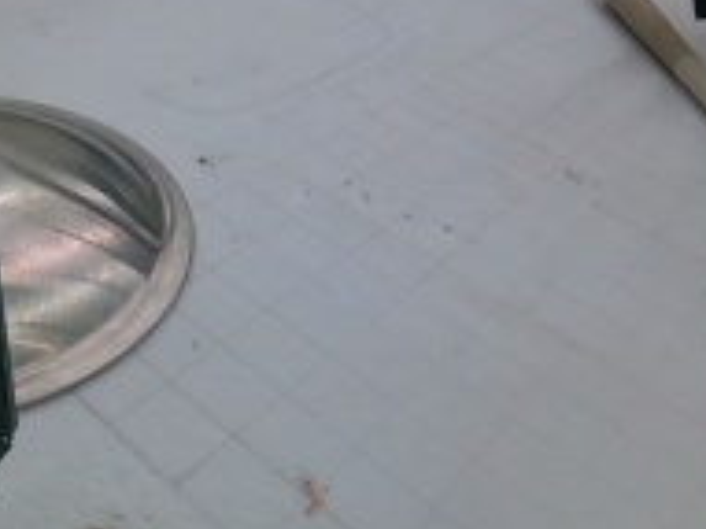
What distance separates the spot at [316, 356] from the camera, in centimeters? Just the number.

22.5

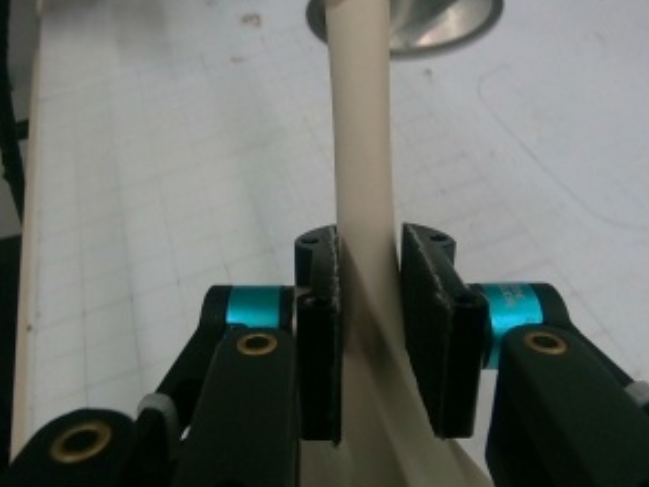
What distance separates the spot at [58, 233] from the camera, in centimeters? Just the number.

26.3

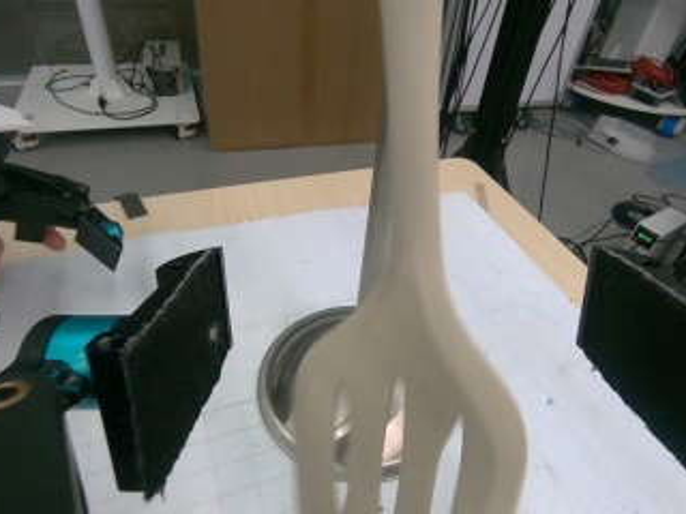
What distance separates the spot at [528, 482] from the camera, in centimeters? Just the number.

29.6

